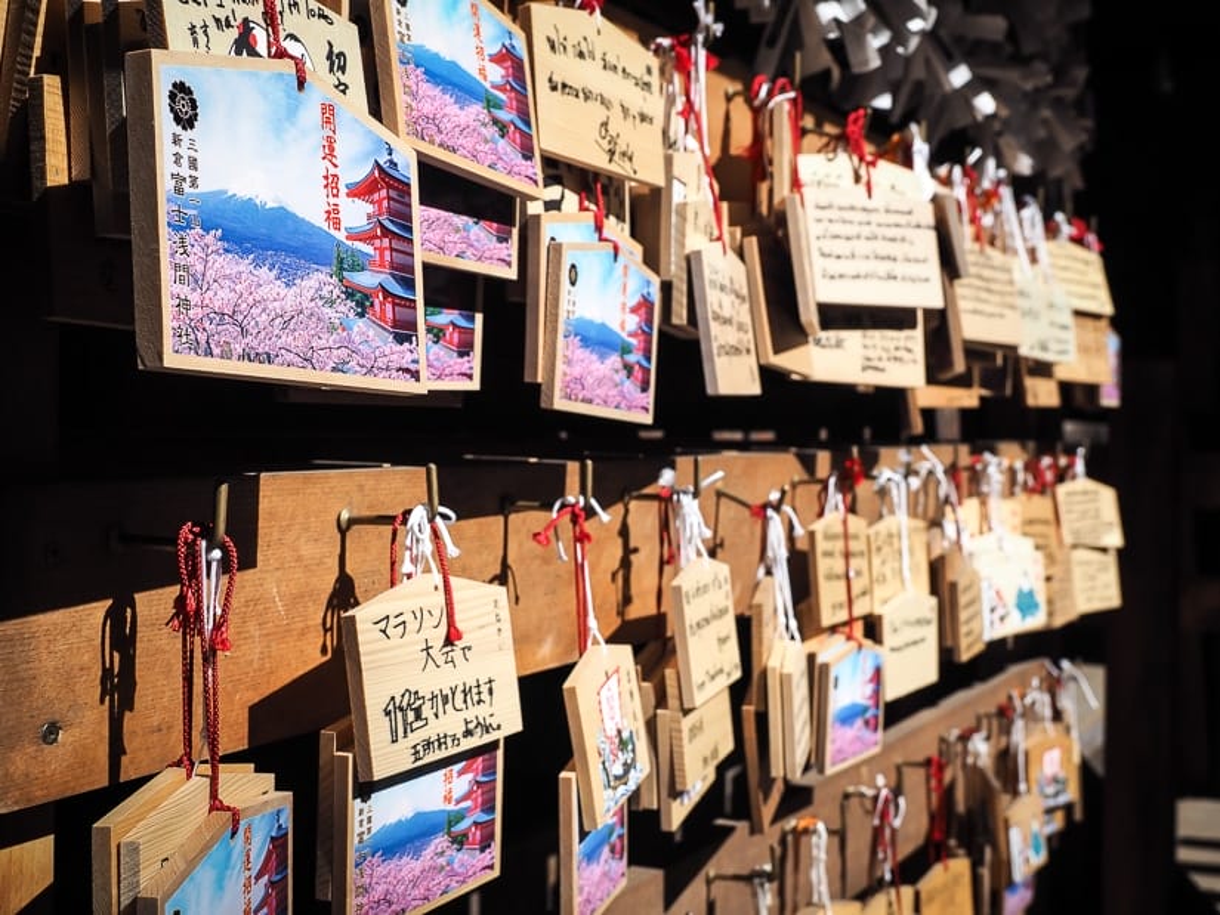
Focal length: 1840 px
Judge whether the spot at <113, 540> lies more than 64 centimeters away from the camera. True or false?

true

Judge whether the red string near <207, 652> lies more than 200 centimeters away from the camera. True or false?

false

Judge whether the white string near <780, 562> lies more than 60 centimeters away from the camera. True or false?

true

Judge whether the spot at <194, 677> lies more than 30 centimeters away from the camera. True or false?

true

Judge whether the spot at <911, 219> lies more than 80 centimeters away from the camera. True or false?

true

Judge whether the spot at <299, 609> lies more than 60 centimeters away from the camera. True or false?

true

